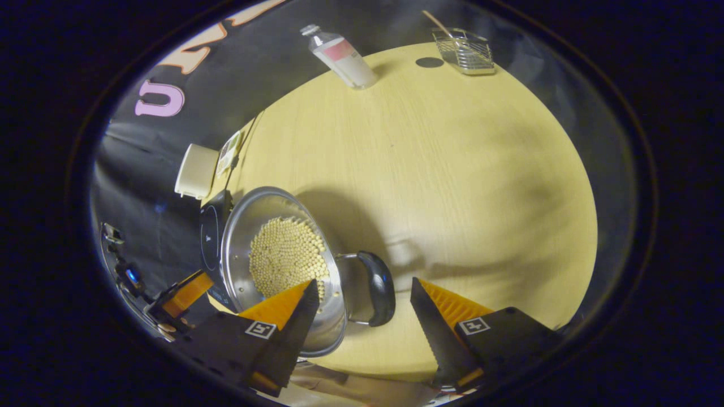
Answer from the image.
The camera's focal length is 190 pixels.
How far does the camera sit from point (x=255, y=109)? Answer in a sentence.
Point (x=255, y=109) has a depth from the camera of 17.9 inches.

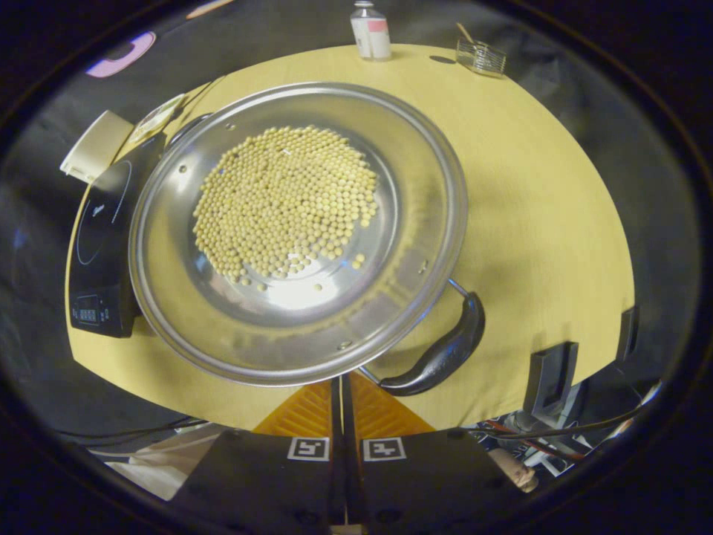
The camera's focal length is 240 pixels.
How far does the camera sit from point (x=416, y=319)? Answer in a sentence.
Point (x=416, y=319) has a depth from the camera of 4.9 inches.

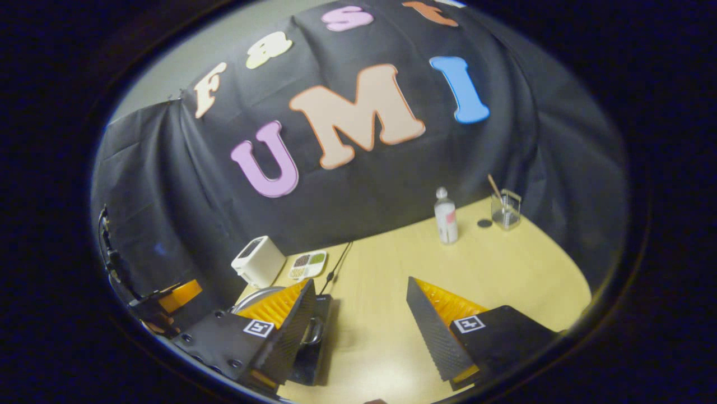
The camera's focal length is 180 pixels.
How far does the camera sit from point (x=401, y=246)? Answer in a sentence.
Point (x=401, y=246) has a depth from the camera of 24.2 inches.

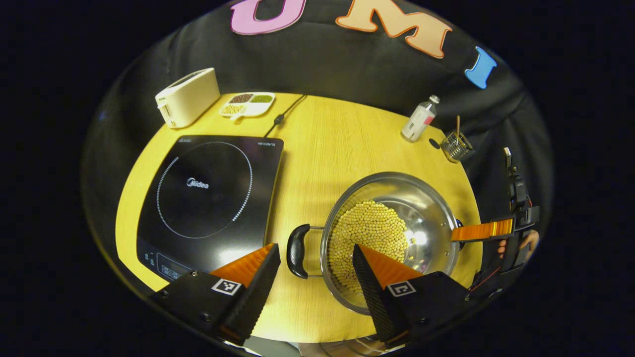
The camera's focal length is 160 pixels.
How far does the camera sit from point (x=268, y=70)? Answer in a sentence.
Point (x=268, y=70) has a depth from the camera of 14.4 inches.

